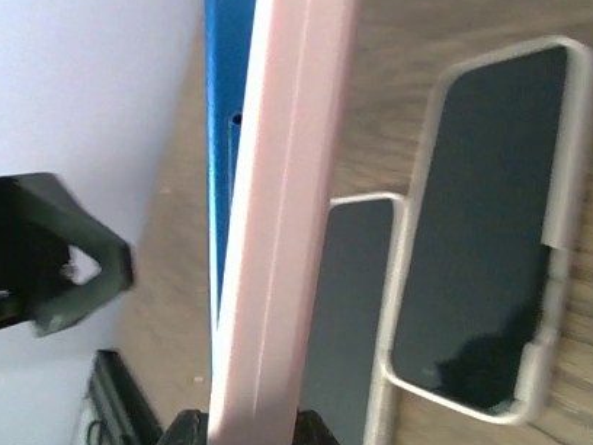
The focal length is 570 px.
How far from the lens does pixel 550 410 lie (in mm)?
213

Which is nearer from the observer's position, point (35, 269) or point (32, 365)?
point (35, 269)

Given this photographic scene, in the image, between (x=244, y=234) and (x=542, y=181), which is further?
(x=542, y=181)

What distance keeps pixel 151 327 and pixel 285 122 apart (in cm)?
56.5

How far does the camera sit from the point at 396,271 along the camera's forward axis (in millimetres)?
279

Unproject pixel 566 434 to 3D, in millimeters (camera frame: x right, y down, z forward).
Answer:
(94, 74, 206)

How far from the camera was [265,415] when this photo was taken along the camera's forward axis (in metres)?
0.07

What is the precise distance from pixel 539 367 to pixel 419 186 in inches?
4.00

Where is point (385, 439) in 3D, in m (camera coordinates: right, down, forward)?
(0.042, 0.103, 0.271)

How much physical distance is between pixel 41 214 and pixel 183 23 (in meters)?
0.61

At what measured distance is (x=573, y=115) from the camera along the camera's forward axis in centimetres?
22.0

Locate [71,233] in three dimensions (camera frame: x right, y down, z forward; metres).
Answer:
(-0.080, 0.004, 0.194)

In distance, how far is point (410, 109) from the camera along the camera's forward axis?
0.32m

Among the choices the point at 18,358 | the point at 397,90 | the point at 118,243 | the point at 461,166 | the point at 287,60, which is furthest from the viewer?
the point at 18,358

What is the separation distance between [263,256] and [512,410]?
0.18 meters

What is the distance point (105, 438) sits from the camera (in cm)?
62.8

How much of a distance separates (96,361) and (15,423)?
14.1 cm

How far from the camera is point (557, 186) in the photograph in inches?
8.62

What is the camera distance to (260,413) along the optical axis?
74 mm

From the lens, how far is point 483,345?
0.751 feet

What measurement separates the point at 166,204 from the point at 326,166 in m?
0.60

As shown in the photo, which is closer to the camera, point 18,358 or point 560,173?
point 560,173

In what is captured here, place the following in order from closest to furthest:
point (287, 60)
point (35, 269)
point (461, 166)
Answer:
1. point (287, 60)
2. point (35, 269)
3. point (461, 166)
